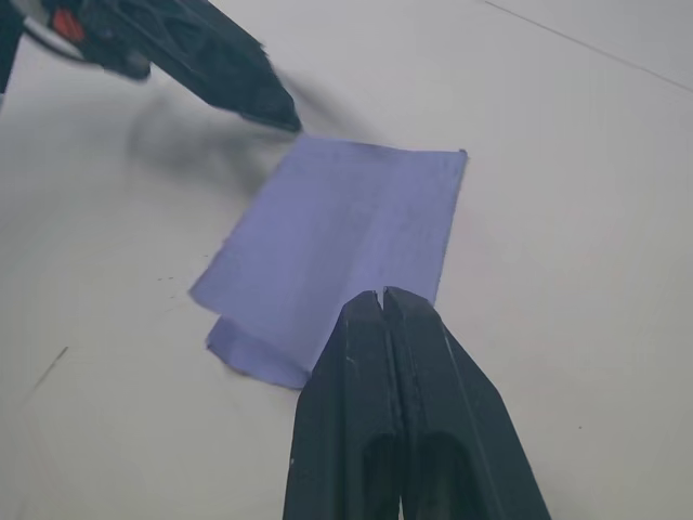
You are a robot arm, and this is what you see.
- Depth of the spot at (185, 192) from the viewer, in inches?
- Approx. 7.9 in
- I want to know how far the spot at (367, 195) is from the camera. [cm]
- Approx. 19.0 cm
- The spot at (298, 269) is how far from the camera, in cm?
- Approx. 16.5 cm
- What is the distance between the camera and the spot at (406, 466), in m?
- Approx. 0.059 m
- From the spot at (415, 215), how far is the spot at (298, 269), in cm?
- Approx. 5.6 cm
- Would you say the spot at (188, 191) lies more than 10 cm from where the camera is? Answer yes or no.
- Yes
